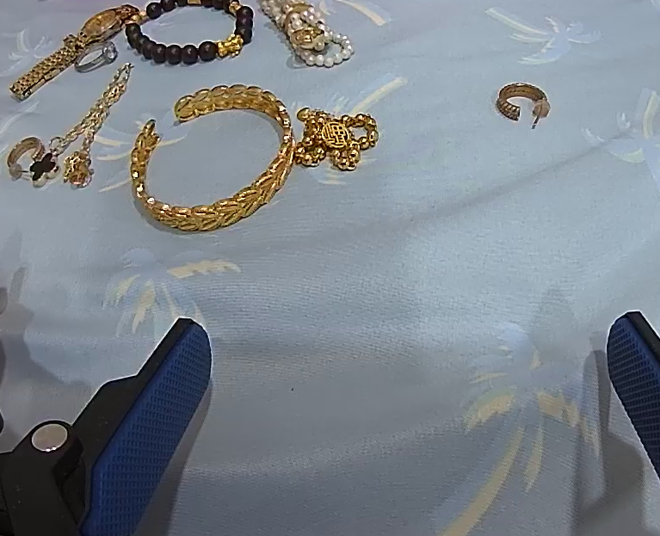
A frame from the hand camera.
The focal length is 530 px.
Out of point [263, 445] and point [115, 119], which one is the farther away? Point [115, 119]
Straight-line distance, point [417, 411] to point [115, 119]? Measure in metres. 0.159 m
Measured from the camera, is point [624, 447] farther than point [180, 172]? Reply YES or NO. NO
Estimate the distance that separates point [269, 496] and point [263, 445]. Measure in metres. 0.013 m
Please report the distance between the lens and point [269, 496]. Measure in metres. 0.117 m
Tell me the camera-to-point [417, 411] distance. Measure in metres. 0.123 m
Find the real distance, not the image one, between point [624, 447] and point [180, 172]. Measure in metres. 0.157 m
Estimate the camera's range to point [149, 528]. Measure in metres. 0.115 m
